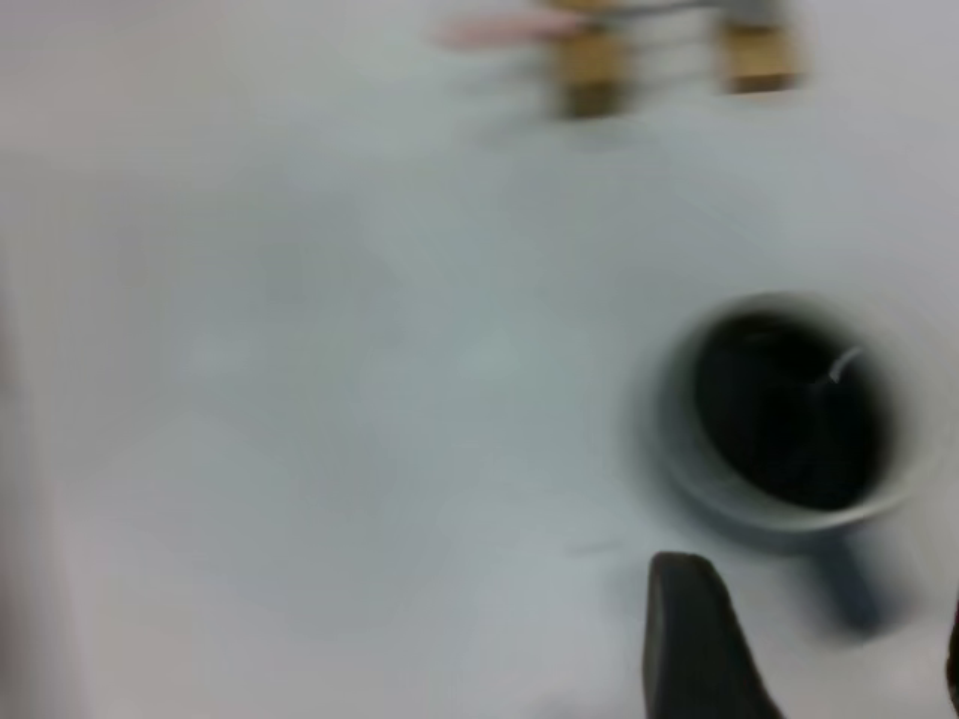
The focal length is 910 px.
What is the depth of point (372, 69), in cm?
44.5
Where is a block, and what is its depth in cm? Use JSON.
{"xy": [757, 53], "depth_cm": 43.6}
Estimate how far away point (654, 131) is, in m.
0.428
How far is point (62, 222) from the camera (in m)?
0.435
